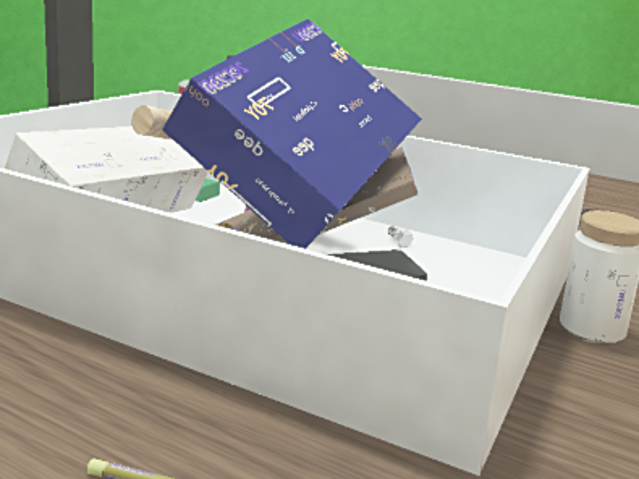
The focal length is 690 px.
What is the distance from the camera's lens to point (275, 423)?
1.624 ft

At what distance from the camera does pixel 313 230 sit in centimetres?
54.3

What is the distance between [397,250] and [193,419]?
35.3 centimetres

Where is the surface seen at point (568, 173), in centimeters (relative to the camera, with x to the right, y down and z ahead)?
(27.6, -7.3, 75.4)

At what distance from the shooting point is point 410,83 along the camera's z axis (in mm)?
1329

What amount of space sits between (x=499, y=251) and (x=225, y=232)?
427 millimetres

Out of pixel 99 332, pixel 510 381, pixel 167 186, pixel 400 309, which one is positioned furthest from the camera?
pixel 167 186

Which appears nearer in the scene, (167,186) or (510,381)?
(510,381)

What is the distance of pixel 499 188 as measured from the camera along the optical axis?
79.6 centimetres

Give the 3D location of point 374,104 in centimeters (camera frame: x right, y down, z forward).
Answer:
(5.2, -12.7, 64.3)

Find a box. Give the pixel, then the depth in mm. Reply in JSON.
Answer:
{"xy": [112, 165], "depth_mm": 697}

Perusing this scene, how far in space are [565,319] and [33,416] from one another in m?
0.450

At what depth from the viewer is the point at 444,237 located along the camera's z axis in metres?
0.847

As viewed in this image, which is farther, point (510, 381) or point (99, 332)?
point (99, 332)

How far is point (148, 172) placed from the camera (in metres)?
0.719

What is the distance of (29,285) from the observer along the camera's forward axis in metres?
0.613

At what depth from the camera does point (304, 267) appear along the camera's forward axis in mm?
473

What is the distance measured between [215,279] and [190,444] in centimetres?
11.3
